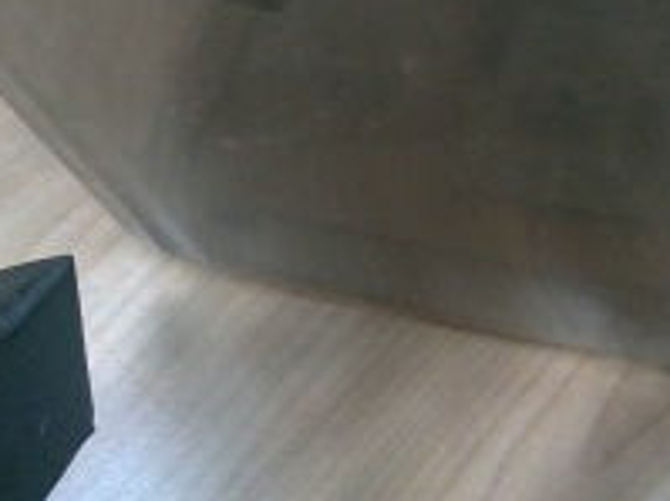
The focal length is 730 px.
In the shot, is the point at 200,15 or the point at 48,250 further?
the point at 48,250

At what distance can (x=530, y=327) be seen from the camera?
0.14m

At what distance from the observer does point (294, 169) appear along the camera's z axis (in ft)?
0.37

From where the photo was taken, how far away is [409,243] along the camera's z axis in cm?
12.4

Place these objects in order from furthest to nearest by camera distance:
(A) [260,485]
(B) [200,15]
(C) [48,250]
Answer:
(C) [48,250] > (A) [260,485] > (B) [200,15]

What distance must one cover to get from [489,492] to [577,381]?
0.03 m

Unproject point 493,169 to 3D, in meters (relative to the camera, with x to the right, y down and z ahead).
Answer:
(0.022, -0.011, 0.099)

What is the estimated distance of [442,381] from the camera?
143 mm

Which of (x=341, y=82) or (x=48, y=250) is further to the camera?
(x=48, y=250)

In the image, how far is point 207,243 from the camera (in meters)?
0.14

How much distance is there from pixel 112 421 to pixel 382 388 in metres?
0.05

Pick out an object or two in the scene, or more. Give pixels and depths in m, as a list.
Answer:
- translucent box wall (506, 112): 0.089 m

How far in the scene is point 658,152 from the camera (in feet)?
0.26

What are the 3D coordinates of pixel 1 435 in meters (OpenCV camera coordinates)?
(-0.033, 0.018, 0.073)

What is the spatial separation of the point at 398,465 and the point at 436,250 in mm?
43

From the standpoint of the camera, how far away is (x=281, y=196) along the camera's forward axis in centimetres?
12.1

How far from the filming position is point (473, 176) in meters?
0.10

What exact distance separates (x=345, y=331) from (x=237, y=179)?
44mm
